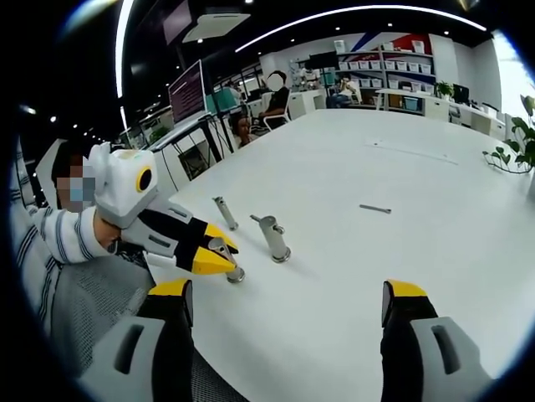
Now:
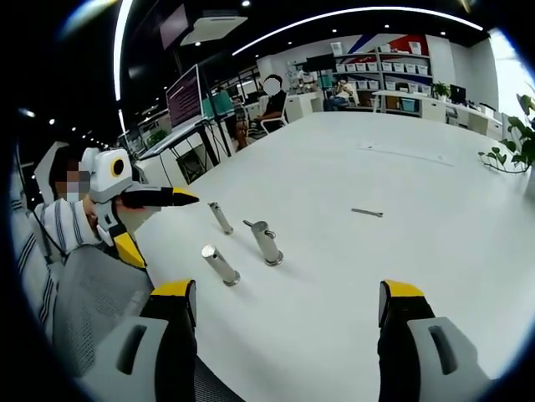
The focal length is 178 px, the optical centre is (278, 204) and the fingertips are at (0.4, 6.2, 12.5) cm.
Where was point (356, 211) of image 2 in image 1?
[363, 207]
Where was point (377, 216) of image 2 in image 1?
[385, 212]
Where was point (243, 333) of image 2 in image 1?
[248, 332]
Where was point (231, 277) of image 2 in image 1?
[235, 274]
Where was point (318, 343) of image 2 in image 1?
[325, 342]
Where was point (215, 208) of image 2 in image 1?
[220, 203]
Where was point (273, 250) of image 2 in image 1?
[281, 247]
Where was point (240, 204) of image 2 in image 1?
[245, 199]
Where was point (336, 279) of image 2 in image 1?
[343, 276]
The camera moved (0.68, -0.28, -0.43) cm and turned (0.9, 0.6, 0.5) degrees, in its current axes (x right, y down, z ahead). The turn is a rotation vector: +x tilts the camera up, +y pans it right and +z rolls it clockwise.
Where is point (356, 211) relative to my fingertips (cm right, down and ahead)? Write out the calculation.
Same point in image 1: (363, 207)
Lens distortion: small
Without the rotation = (363, 207) rotated by (-0.9, -0.6, -0.5) degrees = (361, 209)
Shift in x = 361 - 356 = 5 px, too small to triangulate
Depth ≈ 26.7 cm
Right of the camera ≈ 12.6 cm
Down from the camera ≈ 1.1 cm
Offset = (right, down, depth) - fingertips = (12.6, 1.1, 26.7) - (0.4, 6.2, 12.5) = (12.2, -5.1, 14.2) cm
Between the fingers? no
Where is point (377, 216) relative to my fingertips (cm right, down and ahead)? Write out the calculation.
Same point in image 1: (385, 212)
Lens distortion: too large to triangulate
Depth ≈ 24.6 cm
Right of the camera ≈ 15.3 cm
Down from the camera ≈ 1.8 cm
Offset = (right, down, depth) - fingertips = (15.3, 1.8, 24.6) - (0.4, 6.2, 12.5) = (14.9, -4.4, 12.1) cm
Between the fingers? no
